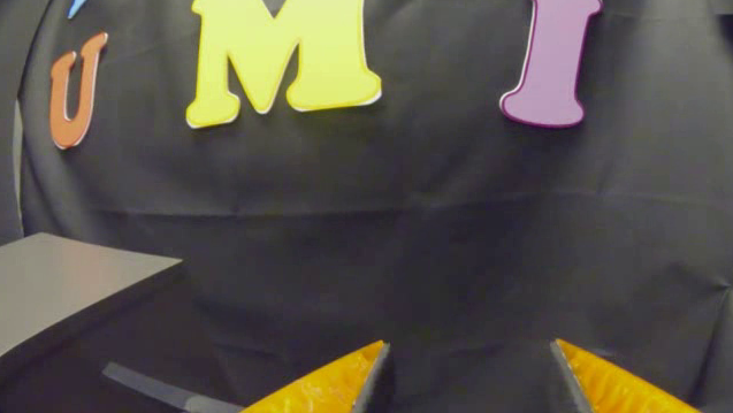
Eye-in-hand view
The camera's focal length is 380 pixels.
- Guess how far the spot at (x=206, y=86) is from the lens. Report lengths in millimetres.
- 607 mm
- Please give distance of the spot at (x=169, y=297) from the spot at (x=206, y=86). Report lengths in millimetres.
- 464 mm
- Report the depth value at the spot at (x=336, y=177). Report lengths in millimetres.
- 621 mm
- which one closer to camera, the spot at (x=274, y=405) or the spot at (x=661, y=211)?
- the spot at (x=274, y=405)
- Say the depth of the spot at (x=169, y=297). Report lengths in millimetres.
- 299 mm
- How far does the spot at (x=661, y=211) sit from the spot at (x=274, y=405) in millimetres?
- 638 mm
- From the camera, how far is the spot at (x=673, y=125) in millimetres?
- 440 mm
